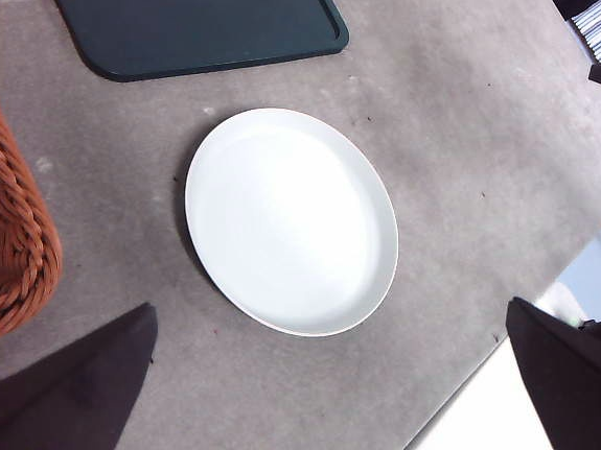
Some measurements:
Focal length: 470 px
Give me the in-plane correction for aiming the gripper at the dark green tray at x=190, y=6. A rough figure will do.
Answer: 122 mm left, 83 mm up
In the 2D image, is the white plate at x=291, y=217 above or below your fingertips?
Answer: above
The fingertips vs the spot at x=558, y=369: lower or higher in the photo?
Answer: higher
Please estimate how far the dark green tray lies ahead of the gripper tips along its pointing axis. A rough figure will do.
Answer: 330 mm
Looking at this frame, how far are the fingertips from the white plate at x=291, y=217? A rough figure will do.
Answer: 258 mm
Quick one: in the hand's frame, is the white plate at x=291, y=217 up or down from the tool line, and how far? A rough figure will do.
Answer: 75 mm down
